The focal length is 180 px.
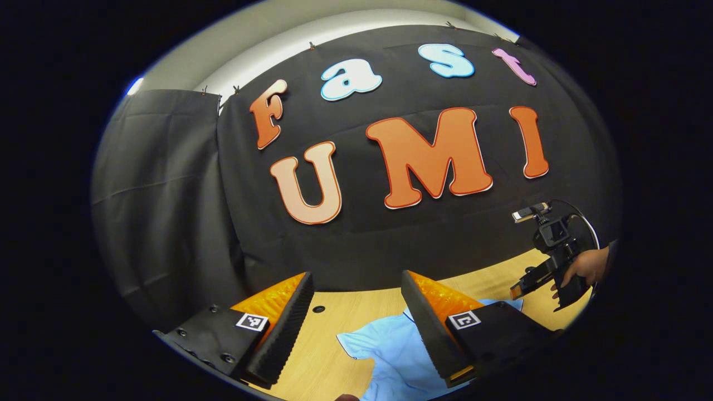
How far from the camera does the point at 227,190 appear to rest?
0.715m

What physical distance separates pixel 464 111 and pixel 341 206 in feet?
1.859

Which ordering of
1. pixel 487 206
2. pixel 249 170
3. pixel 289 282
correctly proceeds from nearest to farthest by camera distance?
1. pixel 289 282
2. pixel 487 206
3. pixel 249 170

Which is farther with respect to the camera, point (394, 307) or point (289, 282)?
point (394, 307)

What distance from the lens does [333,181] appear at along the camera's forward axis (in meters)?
0.597

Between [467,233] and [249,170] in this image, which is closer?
[467,233]

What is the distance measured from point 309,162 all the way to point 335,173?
0.118m

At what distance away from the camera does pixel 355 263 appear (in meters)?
0.642

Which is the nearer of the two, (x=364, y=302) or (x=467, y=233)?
(x=467, y=233)

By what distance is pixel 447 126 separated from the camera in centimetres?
45.3

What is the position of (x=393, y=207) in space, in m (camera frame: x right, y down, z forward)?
(0.122, 0.011, 0.550)

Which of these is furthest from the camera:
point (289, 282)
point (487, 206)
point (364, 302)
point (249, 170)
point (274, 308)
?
point (249, 170)

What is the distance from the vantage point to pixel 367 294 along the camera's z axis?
0.644 meters

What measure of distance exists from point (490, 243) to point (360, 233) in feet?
1.597

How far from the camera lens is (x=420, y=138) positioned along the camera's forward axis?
1.588 ft

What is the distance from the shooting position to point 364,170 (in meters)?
0.560

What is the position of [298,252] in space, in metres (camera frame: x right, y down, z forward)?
(-0.233, 0.227, 0.692)

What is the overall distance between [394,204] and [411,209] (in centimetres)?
5.7

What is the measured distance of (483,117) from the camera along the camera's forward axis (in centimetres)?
41.3

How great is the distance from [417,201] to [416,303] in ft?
1.503

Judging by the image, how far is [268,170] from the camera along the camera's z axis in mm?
701

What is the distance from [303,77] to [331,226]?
754 millimetres

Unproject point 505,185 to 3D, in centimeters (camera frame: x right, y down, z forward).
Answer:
(51.3, -7.4, 44.2)
